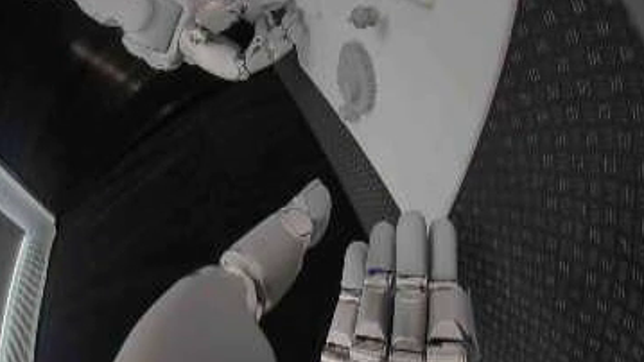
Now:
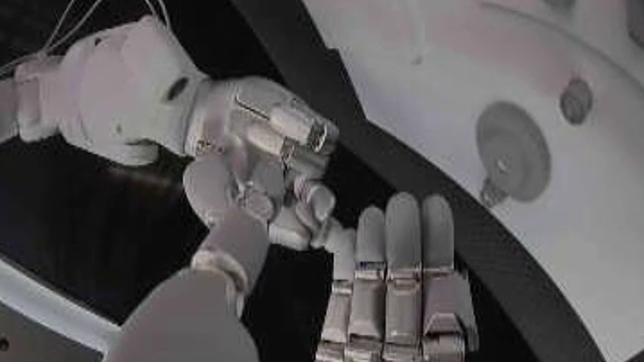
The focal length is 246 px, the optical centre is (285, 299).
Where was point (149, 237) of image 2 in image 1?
[93, 123]
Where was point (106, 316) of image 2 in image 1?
[32, 192]
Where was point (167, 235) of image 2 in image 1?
[111, 127]
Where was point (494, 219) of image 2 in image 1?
[350, 134]
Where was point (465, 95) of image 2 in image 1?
[334, 35]
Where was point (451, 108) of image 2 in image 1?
[329, 46]
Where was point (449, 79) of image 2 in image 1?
[328, 24]
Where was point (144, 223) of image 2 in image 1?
[92, 107]
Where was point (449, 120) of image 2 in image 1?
[329, 56]
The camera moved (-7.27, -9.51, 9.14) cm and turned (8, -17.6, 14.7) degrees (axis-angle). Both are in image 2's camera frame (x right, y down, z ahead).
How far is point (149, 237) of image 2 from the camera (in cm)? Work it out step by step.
In image 1: (93, 123)
Lens distortion: too large to triangulate
Depth by eye ≈ 160.2 cm
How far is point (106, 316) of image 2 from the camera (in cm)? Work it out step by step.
In image 1: (32, 192)
Lens distortion: too large to triangulate
Depth by eye ≈ 194.8 cm
